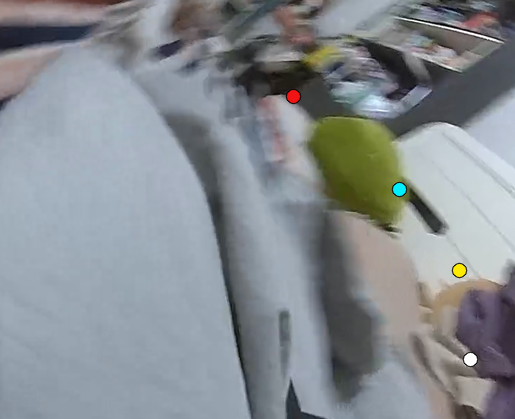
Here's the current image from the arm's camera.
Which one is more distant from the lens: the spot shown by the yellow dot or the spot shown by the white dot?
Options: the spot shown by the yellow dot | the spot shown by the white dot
the spot shown by the yellow dot
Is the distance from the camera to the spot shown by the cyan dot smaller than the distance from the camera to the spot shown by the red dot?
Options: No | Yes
Yes
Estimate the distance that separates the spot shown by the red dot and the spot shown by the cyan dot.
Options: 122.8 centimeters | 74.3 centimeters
74.3 centimeters
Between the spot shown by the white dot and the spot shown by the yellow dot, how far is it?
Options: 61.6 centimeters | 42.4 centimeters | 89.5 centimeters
61.6 centimeters
